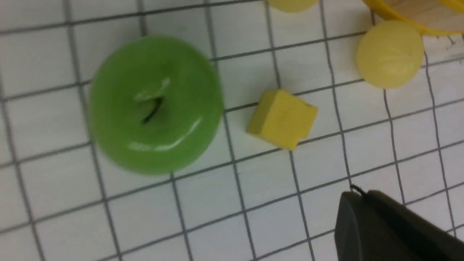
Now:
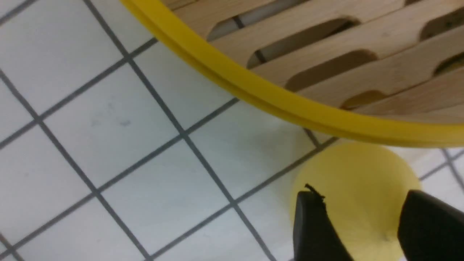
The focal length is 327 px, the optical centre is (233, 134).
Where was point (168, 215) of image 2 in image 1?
[283, 32]
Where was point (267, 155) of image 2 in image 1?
[343, 21]
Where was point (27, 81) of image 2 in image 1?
out of view
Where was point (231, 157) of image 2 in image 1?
[325, 14]
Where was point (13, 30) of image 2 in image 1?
out of view
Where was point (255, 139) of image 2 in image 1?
[340, 10]
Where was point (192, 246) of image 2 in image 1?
[289, 56]
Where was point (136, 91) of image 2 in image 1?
out of view
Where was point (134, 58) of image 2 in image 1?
out of view
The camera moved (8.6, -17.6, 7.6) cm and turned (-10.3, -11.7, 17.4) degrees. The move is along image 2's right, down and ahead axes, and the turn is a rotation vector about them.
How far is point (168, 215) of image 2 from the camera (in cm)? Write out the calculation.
Match in image 1: (283, 32)
Lens distortion: small
Without the rotation = (283, 32) rotated by (10.3, 11.7, -17.4) degrees = (313, -66)
Shift in y = -66 - 215 = -281 px
Pixels from centre = -66 - 134 = -200 px
Depth = (focal length * move down - pixels from centre * move ahead) / shift = (327 * (-17.6) - (-200) * 7.6) / (-281) = (-5755.2 - (-1520)) / (-281) = -4235.2 / (-281) = 15.1 cm
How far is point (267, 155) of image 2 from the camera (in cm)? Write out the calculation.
Match in image 1: (343, 21)
Lens distortion: small
Without the rotation = (343, 21) rotated by (10.3, 11.7, -17.4) degrees = (380, -109)
Shift in y = -109 - 155 = -264 px
Pixels from centre = -109 - 134 = -243 px
Depth = (focal length * move down - pixels from centre * move ahead) / shift = (327 * (-17.6) - (-243) * 7.6) / (-264) = (-5755.2 - (-1846.8)) / (-264) = -3908.4 / (-264) = 14.8 cm
